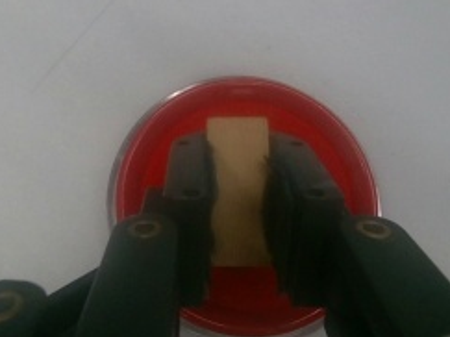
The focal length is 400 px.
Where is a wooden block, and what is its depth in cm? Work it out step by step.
Pixel: (237, 134)
Endpoints: (237, 117), (239, 265)
Size in the image = √((239 − 237)² + (265 − 117)²) = 148 px
Real size ≈ 3.4 cm
Depth = focal length × real size / size in the image = 400 × 3.4 / 148 = 9.2 cm
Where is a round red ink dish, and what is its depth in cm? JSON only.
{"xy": [245, 312], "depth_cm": 10.6}
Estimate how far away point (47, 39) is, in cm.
14.6
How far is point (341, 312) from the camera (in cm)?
7.0
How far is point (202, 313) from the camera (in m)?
0.10
